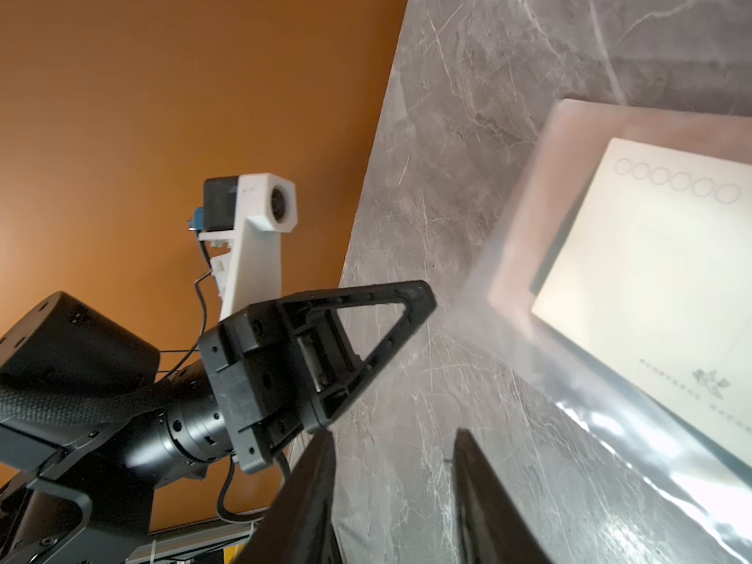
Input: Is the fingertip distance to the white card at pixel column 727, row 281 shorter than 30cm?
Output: Yes.
